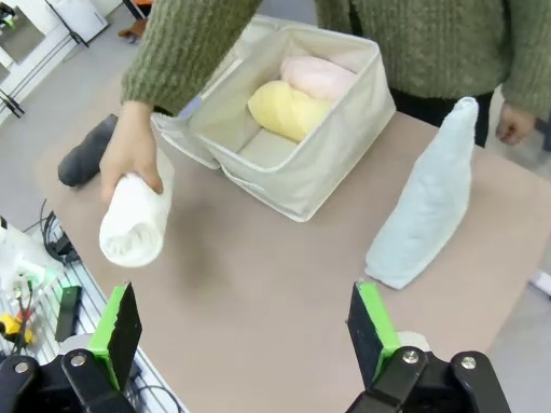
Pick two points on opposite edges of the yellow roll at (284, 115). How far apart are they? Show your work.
Real size ≈ 8.8 cm
Endpoints: (277, 133), (296, 89)
Size in the image = √((296 − 277)² + (133 − 89)²) = 48 px
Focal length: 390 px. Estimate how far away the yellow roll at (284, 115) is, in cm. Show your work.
Depth = focal length × real size ÷ size in the image = 390 × 8.8 ÷ 48 = 71.5 cm
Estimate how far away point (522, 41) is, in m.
0.417
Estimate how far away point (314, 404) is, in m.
0.454
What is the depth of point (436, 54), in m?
0.538
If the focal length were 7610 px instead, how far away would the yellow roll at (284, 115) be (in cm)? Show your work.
Depth = focal length × real size ÷ size in the image = 7610 × 8.8 ÷ 48 = 1395.2 cm
